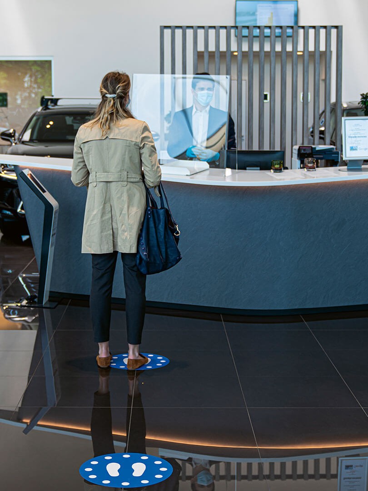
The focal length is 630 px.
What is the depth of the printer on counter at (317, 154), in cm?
513.7
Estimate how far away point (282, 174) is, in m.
4.234
